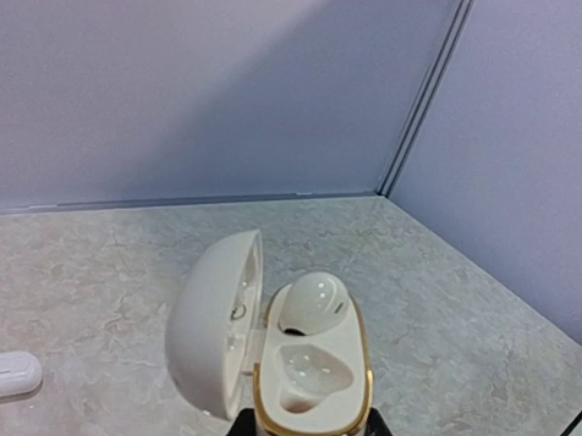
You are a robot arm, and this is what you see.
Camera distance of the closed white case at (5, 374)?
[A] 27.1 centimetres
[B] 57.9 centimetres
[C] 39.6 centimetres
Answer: [A]
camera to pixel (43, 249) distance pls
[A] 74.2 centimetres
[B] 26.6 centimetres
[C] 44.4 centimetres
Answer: [C]
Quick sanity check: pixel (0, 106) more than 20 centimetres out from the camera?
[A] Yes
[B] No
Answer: [A]
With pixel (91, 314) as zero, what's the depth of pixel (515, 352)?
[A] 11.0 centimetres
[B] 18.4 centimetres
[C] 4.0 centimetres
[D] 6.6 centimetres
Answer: [B]
